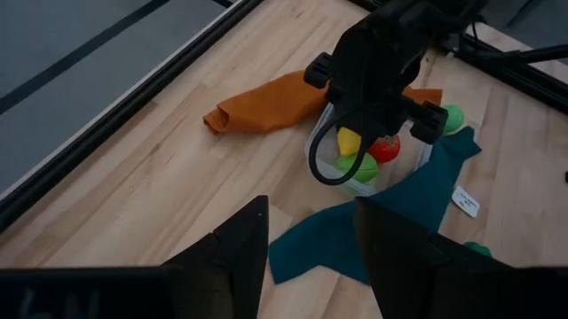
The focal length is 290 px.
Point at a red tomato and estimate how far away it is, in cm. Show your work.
Position in the image: (383, 150)
Edge pixels: (375, 159), (398, 136)
Size in pixels = √((398 − 375)² + (159 − 136)²) = 33 px
Real size ≈ 5.2 cm
Depth = focal length × real size / size in pixels = 290 × 5.2 / 33 = 45.7 cm
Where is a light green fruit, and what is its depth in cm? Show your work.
Position in the image: (454, 123)
Edge pixels: (452, 104), (454, 132)
Size in pixels = √((454 − 452)² + (132 − 104)²) = 28 px
Real size ≈ 5.0 cm
Depth = focal length × real size / size in pixels = 290 × 5.0 / 28 = 51.8 cm
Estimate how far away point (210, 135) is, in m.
0.458
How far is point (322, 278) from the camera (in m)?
0.388
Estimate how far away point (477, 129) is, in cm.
57.0
